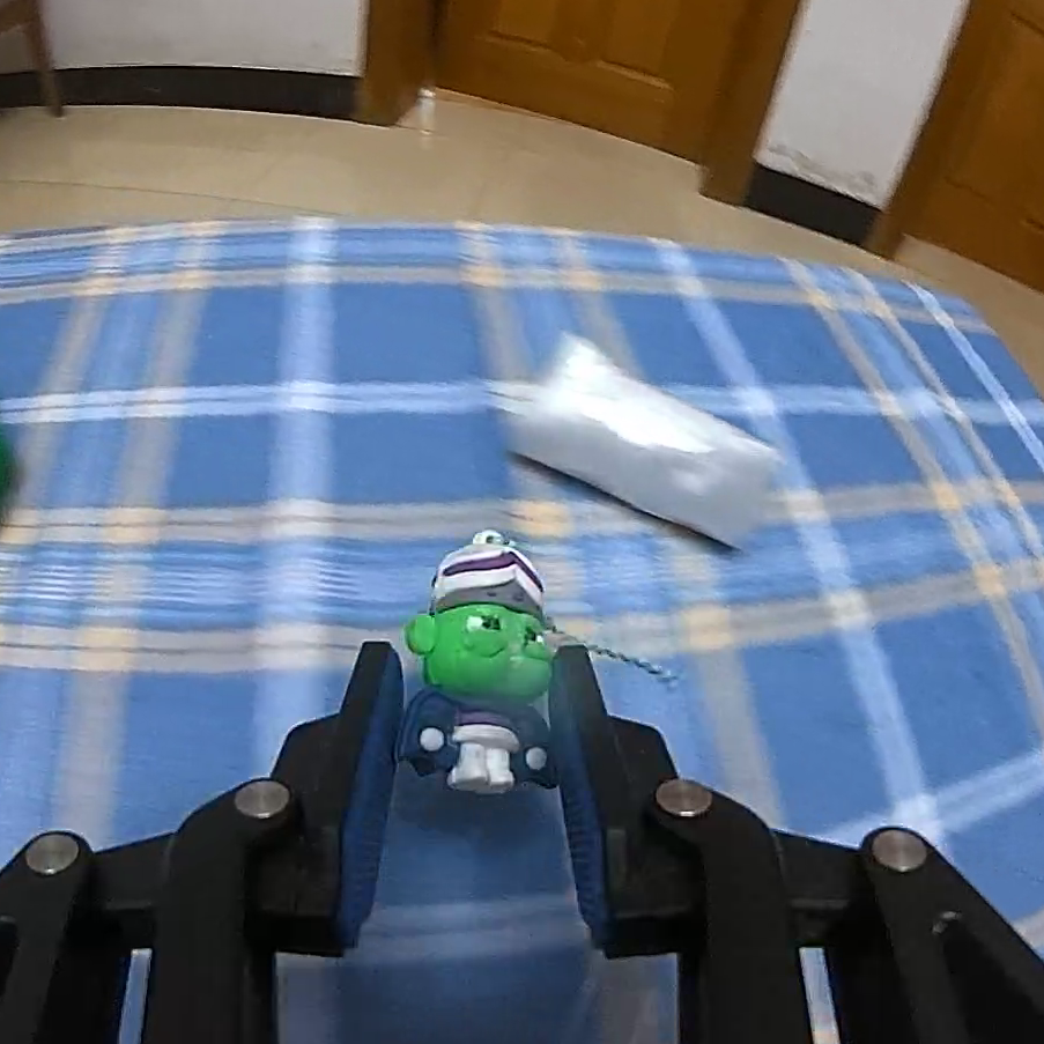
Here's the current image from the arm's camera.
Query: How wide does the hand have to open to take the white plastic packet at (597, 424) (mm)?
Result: About 31 mm
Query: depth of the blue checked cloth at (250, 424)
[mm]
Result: About 204 mm
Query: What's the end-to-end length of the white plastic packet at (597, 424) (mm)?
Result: About 75 mm
